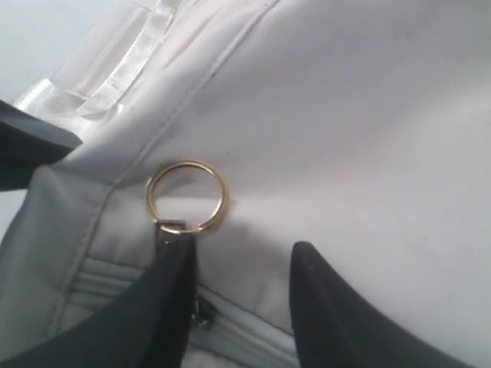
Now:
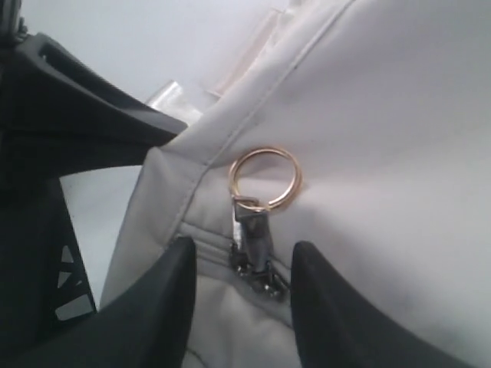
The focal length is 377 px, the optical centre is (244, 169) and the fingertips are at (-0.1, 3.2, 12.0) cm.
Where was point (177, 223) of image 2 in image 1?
[80, 260]
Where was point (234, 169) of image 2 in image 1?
[149, 187]
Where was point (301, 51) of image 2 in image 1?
[219, 58]
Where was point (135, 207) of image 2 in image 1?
[19, 245]
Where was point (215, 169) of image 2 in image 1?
[122, 190]
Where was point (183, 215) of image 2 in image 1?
[87, 248]
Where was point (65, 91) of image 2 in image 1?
out of view
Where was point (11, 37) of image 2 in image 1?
out of view
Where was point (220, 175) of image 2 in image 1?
[131, 196]
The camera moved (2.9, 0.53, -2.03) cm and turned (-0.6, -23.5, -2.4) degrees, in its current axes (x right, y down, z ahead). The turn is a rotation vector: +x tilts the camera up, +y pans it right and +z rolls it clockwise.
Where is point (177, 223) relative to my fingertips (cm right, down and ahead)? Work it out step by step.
Match in image 1: (80, 260)
Lens distortion: small
Without the rotation = (80, 260) rotated by (0.6, 23.5, 2.4) degrees = (241, 245)
Disparity in x = 241 − 177 = 64 px
Pixels from centre = 241 − 244 = -3 px
Depth = (focal length × move right − pixels from centre × move ahead) / disparity = (377 × 2.9 − (-3) × (-2.03)) / 64 = (1093.3 − 6.09) / 64 = 1087.21 / 64 = 17.0 cm
Right of the camera = (x − centre x) × depth / focal length = (177 − 244) × 17.0 / 377 = -3.0 cm
Down from the camera = (y − centre y) × depth / focal length = (223 − 169) × 17.0 / 377 = 2.4 cm
From the fingertips = (right, down, depth) − fingertips = (-3.0, 2.4, 17.0) − (-0.1, 3.2, 12.0) = (-2.9, -0.8, 5.0) cm
Is that point where the fingertips would close? no
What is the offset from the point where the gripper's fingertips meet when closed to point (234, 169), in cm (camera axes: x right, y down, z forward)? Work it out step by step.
Match in image 1: (149, 187)
Lens distortion: small
Without the rotation = (149, 187) rotated by (0.6, 23.5, 2.4) degrees = (306, 182)
Disparity in x = 306 − 234 = 72 px
Pixels from centre = 306 − 244 = 62 px
Depth = (focal length × move right − pixels from centre × move ahead) / disparity = (377 × 2.9 − 62 × (-2.03)) / 72 = (1093.3 − (-125.86)) / 72 = 1219.16 / 72 = 16.9 cm
Right of the camera = (x − centre x) × depth / focal length = (234 − 244) × 16.9 / 377 = -0.4 cm
Down from the camera = (y − centre y) × depth / focal length = (169 − 169) × 16.9 / 377 = 0.0 cm
From the fingertips = (right, down, depth) − fingertips = (-0.4, 0.0, 16.9) − (-0.1, 3.2, 12.0) = (-0.3, -3.2, 4.9) cm
Is that point where the fingertips would close? no
